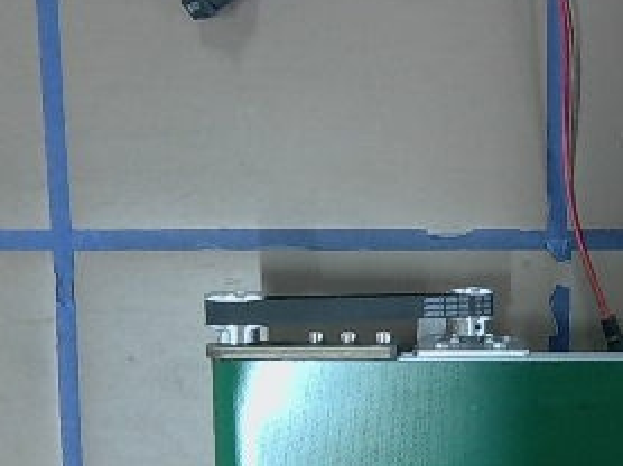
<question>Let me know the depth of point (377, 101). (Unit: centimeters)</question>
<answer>Point (377, 101) sits about 50.2 cm away.</answer>
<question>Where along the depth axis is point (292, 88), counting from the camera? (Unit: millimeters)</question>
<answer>508 mm or so.</answer>
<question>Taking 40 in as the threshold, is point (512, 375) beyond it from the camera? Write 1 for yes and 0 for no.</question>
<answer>0</answer>
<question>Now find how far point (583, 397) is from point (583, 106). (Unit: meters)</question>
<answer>About 0.146 m, straight-line.</answer>
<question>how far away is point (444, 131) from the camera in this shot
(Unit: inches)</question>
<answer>19.6 in.</answer>
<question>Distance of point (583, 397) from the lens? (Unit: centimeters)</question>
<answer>Point (583, 397) sits about 41.8 cm away.</answer>
